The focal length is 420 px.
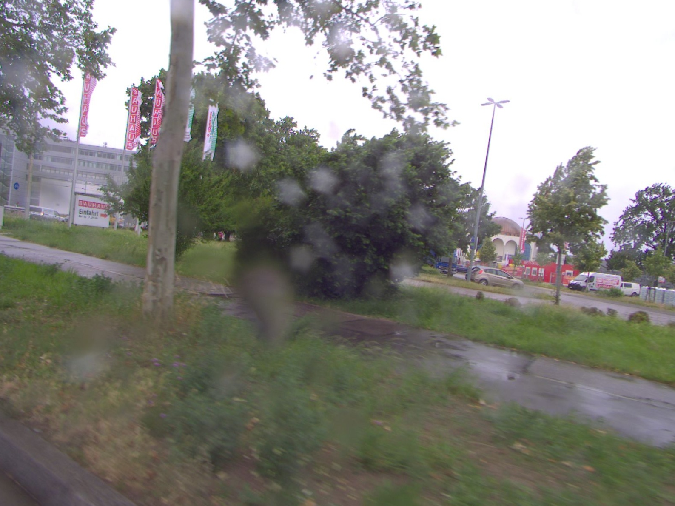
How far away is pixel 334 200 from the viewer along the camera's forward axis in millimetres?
10342

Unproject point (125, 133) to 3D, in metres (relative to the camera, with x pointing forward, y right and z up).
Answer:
(34.93, -17.20, 9.36)

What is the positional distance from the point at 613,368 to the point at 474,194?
26.1m

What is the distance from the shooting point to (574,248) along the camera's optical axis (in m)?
15.9

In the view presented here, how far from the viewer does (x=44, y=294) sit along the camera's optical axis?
7450 mm

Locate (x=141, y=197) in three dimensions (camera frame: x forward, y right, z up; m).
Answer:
(16.90, -7.74, 2.11)

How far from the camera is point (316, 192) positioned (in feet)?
38.8

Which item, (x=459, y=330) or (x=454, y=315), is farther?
(x=454, y=315)

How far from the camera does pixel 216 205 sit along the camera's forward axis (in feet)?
54.2

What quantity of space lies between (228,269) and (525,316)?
1058cm

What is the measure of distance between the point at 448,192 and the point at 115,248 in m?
14.5

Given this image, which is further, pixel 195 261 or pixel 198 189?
pixel 195 261

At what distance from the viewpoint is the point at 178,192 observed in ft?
17.1

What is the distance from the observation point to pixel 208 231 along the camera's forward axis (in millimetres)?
18830

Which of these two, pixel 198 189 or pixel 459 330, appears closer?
pixel 459 330

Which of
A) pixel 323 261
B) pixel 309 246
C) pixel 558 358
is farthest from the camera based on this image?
pixel 323 261

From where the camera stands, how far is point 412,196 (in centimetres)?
1188

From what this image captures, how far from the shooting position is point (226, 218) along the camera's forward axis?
18.4m

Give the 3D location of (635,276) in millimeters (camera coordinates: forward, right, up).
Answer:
(59686, 43407, -3243)

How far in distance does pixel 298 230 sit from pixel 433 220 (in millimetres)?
3872

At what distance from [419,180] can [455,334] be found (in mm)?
4156

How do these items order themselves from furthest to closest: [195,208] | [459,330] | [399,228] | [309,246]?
[195,208] → [309,246] → [399,228] → [459,330]

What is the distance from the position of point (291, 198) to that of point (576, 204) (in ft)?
33.9
